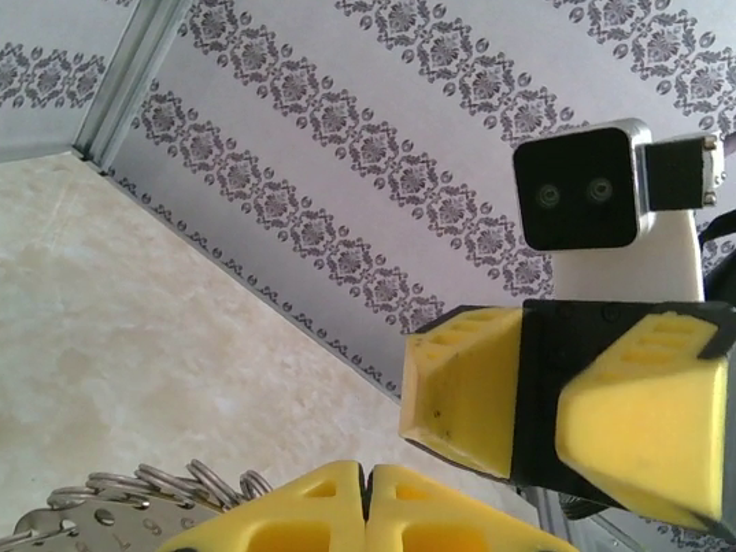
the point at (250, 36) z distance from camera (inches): 25.2
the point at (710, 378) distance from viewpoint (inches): 4.5
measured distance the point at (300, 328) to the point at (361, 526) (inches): 26.6
